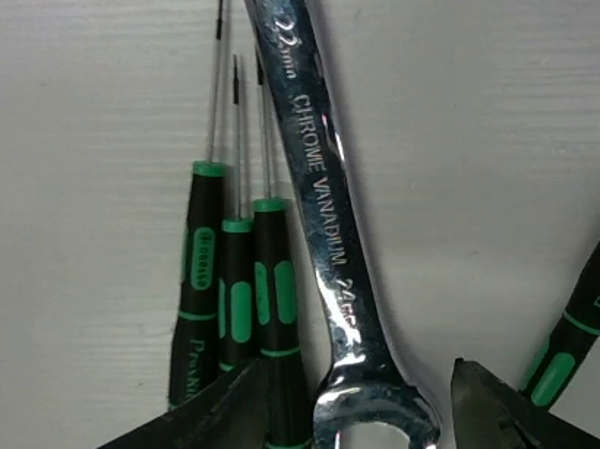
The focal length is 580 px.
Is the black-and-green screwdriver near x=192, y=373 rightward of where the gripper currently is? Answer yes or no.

No

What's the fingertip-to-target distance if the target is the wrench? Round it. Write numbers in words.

Five centimetres

